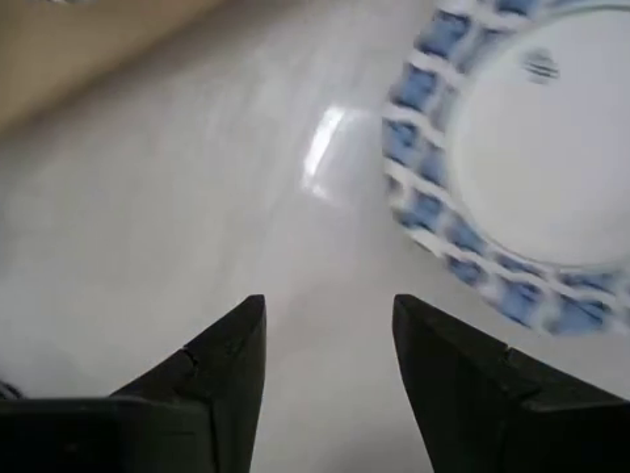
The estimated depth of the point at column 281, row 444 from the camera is 0.285 meters.
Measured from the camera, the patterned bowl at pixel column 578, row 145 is 0.223 meters away.
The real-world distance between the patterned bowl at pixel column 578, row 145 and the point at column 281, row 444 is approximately 0.252 meters.
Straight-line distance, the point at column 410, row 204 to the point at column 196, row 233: 0.145 meters.
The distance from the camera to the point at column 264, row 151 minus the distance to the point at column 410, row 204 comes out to 0.035 meters.
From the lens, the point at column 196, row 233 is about 0.289 meters away.
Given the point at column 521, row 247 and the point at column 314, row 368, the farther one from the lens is the point at column 314, row 368.
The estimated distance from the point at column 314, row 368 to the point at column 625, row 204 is 0.194 meters.
